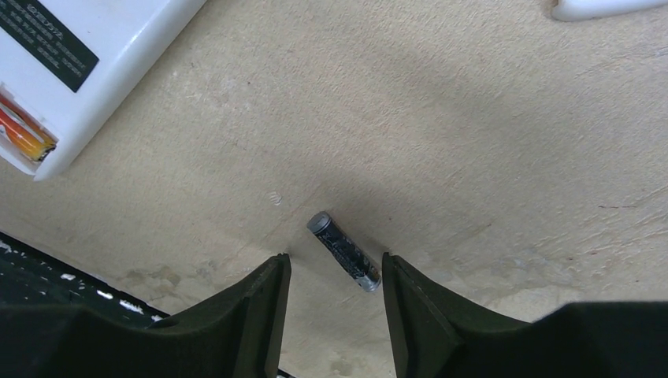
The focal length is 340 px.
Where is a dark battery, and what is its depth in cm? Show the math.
Location: (349, 255)
Opposite edges: (314, 216), (377, 287)
Apparent size = sqrt((377 - 314)^2 + (287 - 216)^2) = 95 px
Physical size ≈ 4.4 cm
Distance from the camera = focal length * physical size / apparent size = 340 * 4.4 / 95 = 15.7 cm
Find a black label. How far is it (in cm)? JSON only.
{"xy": [28, 21], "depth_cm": 10.8}
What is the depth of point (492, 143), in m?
0.13
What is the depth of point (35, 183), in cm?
15.6
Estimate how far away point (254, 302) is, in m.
0.09
